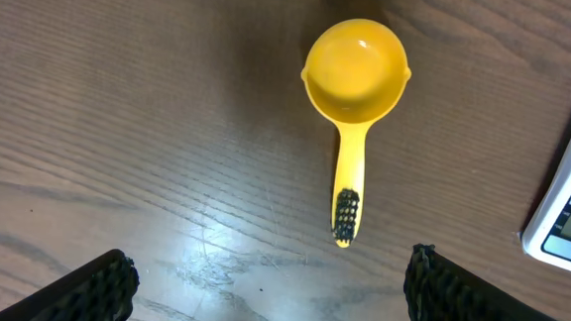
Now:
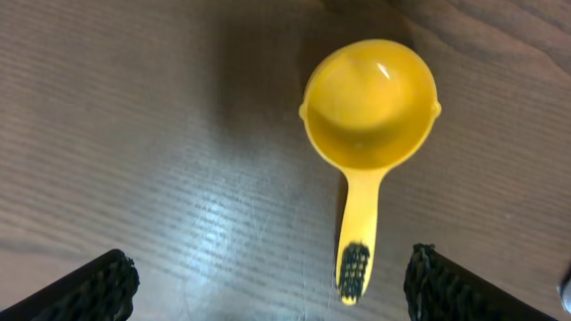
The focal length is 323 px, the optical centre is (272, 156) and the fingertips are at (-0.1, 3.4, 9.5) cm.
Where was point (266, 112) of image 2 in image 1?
[273, 83]
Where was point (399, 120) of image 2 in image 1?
[378, 85]
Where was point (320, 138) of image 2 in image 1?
[317, 98]
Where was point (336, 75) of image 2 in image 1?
[329, 48]
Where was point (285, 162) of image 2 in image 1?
[288, 126]
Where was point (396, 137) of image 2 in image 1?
[376, 98]
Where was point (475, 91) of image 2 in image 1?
[441, 67]
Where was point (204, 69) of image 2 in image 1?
[224, 48]
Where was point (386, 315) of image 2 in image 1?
[375, 258]
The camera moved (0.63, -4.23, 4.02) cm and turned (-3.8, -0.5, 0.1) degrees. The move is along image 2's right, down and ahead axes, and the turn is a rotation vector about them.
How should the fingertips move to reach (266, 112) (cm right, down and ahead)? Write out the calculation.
Same point in image 1: (273, 83)
Lens distortion: small
Corrected for the turn = (273, 83) rotated by (3.8, 0.5, -0.1) degrees = (276, 60)
Shift in y = 60 - 112 = -52 px
Pixels from centre = 60 - 156 = -96 px
Depth = (focal length × move down - pixels from centre × move ahead) / shift = (323 × (-4.23) - (-96) × 4.02) / (-52) = (-1366.29 - (-385.92)) / (-52) = -980.37 / (-52) = 18.9 cm
Right of the camera = (x - centre x) × depth / focal length = (266 - 272) × 18.9 / 323 = -0.4 cm
Down from the camera = (y - centre y) × depth / focal length = (112 - 156) × 18.9 / 323 = -2.6 cm
From the fingertips = (right, down, depth) - fingertips = (-0.4, -2.6, 18.9) - (-0.1, 3.4, 9.5) = (-0.3, -6.0, 9.4) cm
If I closed now, would that point be between the fingertips? no
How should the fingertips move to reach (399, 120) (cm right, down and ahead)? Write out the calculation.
Same point in image 1: (378, 85)
Lens distortion: small
Corrected for the turn = (378, 85) rotated by (3.8, 0.5, -0.1) degrees = (383, 62)
Shift in y = 62 - 120 = -58 px
Pixels from centre = 62 - 156 = -94 px
Depth = (focal length × move down - pixels from centre × move ahead) / shift = (323 × (-4.23) - (-94) × 4.02) / (-58) = (-1366.29 - (-377.88)) / (-58) = -988.41 / (-58) = 17.0 cm
Right of the camera = (x - centre x) × depth / focal length = (399 - 272) × 17.0 / 323 = 6.7 cm
Down from the camera = (y - centre y) × depth / focal length = (120 - 156) × 17.0 / 323 = -1.9 cm
From the fingertips = (right, down, depth) - fingertips = (6.7, -1.9, 17.0) - (-0.1, 3.4, 9.5) = (6.8, -5.3, 7.5) cm
If I closed now, would that point be between the fingertips? no
